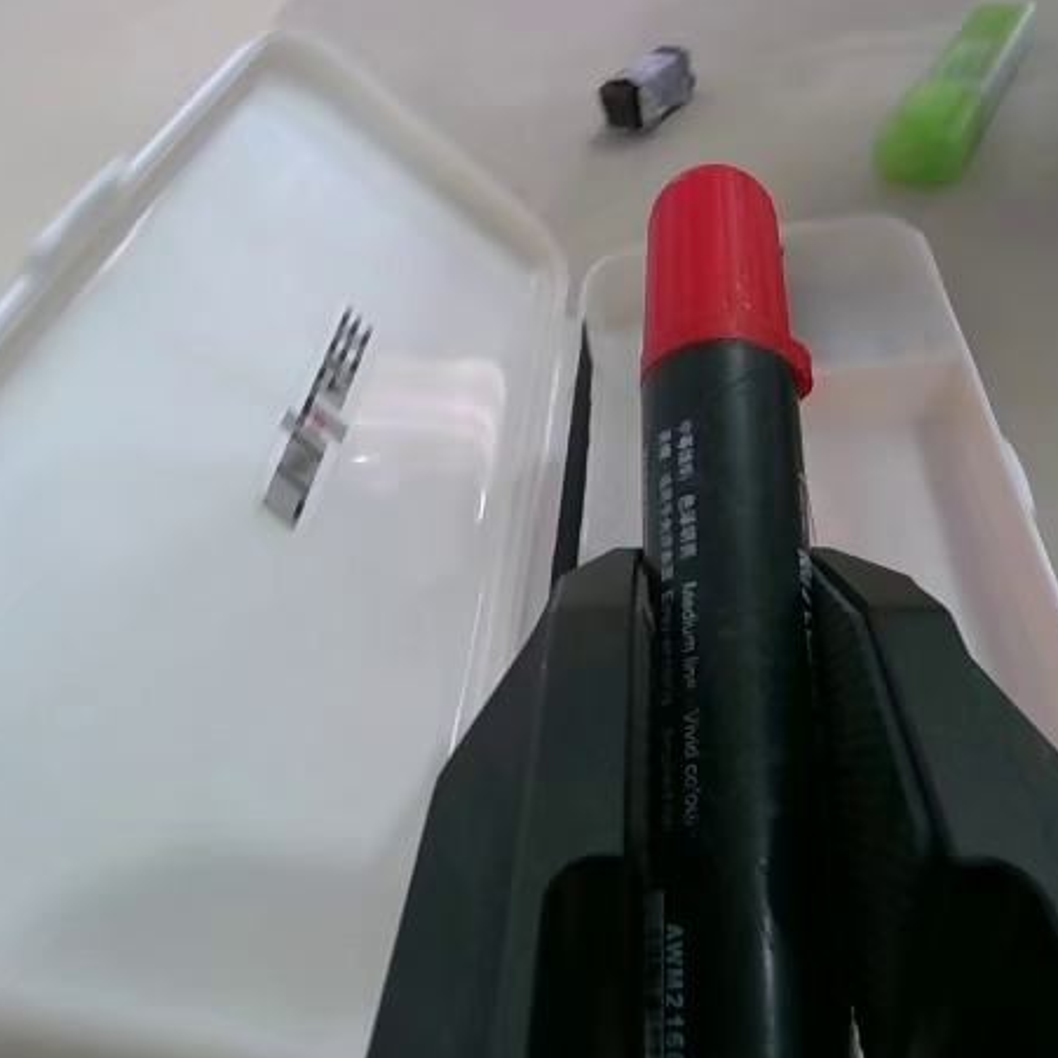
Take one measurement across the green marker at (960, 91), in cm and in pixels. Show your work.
True size ≈ 2.4 cm
Endpoints: (927, 75), (994, 109)
Size in pixels = √((994 − 927)² + (109 − 75)²) = 75 px
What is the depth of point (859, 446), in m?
0.197
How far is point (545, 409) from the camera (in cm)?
20.6
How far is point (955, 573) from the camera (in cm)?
17.1
